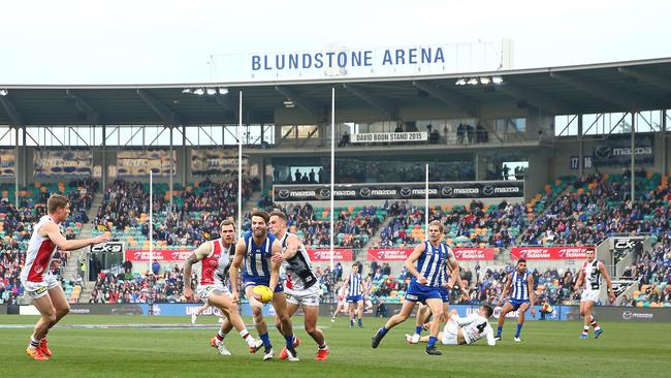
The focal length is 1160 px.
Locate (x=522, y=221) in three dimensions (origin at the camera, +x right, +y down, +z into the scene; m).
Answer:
(11.01, 1.91, 68.06)

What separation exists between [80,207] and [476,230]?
27.7 meters

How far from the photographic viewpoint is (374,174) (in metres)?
75.3

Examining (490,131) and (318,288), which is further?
(490,131)

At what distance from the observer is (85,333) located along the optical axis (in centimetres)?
3256

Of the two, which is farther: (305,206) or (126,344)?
(305,206)

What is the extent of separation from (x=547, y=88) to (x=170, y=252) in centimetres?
2459

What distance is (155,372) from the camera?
51.6 ft

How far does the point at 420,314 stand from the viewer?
27453 mm

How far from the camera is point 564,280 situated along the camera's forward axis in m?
57.7

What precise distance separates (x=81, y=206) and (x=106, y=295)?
14.9m

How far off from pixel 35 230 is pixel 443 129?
191 ft

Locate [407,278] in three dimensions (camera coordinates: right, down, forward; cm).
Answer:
(387, 482, 6250)

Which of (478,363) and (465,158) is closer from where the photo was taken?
(478,363)

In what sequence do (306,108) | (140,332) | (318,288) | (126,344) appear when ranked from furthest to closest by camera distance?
(306,108), (140,332), (126,344), (318,288)

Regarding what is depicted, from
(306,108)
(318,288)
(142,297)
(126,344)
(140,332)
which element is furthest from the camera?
(306,108)

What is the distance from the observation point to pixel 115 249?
69812 mm

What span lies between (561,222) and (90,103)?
32522mm

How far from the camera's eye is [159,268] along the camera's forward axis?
68.6m

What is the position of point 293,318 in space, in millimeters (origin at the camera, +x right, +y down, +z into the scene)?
(-1898, 5881, 52594)

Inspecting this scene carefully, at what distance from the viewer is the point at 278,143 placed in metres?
78.2

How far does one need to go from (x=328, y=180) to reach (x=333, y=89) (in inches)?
434

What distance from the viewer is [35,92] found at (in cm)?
7469
